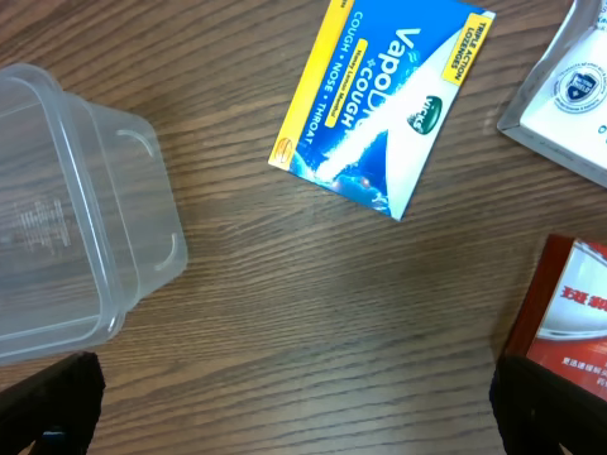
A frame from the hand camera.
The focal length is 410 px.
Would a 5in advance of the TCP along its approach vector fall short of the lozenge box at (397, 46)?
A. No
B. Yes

B

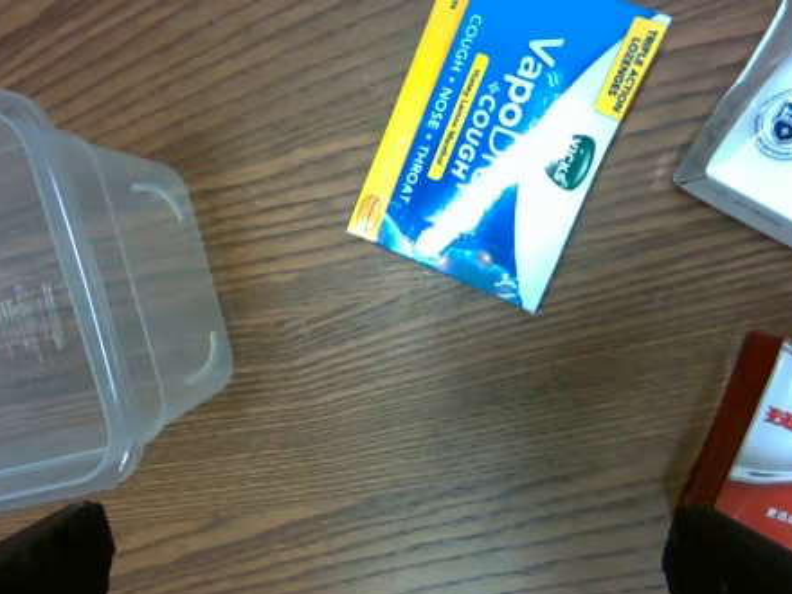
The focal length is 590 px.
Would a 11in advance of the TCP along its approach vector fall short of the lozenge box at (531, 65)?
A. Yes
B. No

B

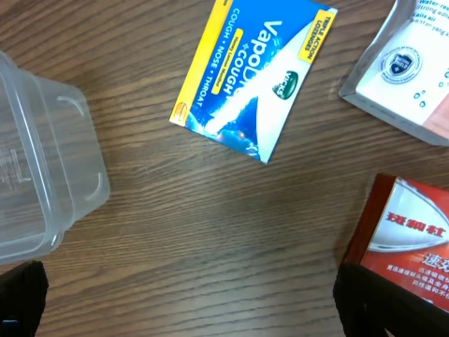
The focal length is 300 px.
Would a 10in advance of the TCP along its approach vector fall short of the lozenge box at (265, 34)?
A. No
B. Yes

A

